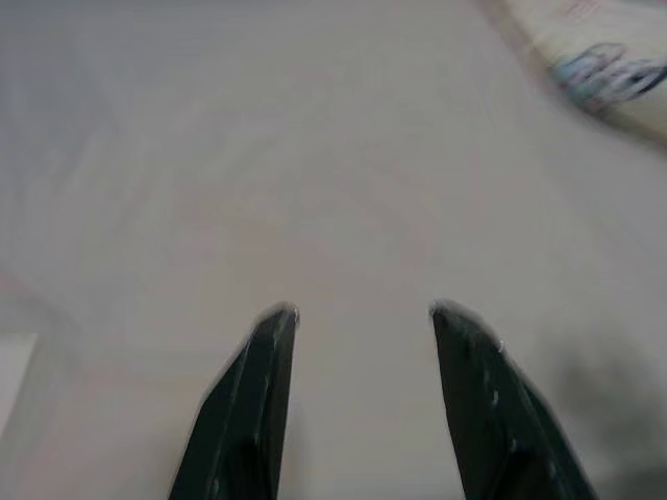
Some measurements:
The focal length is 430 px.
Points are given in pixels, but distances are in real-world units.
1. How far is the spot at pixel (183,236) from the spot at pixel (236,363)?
40.3 cm.
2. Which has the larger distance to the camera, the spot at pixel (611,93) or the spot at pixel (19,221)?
The spot at pixel (611,93).
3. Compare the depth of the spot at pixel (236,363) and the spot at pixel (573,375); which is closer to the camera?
The spot at pixel (236,363).
